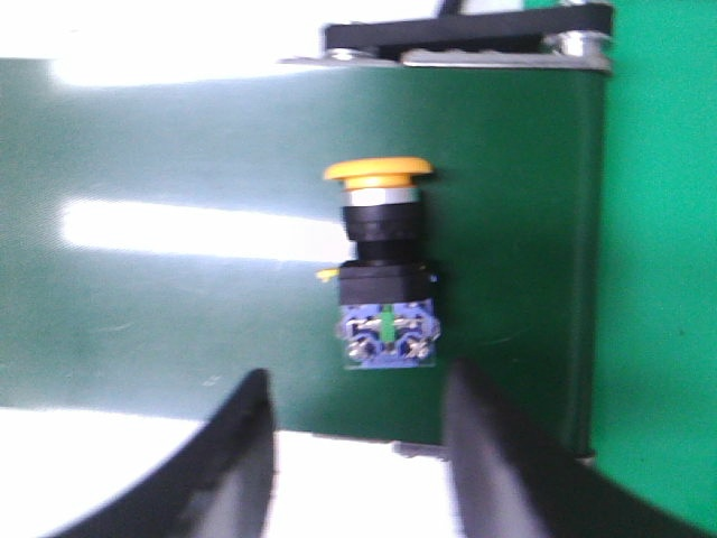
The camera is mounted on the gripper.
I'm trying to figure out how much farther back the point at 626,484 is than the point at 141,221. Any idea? 5.4 centimetres
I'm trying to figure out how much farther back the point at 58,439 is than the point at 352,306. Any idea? 9.5 centimetres
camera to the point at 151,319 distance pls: 22.6 centimetres
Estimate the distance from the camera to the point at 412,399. 22.0 centimetres
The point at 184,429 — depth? 22.8 centimetres
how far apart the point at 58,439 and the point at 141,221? 14.8 centimetres
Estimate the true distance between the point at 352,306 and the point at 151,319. 8.7 centimetres
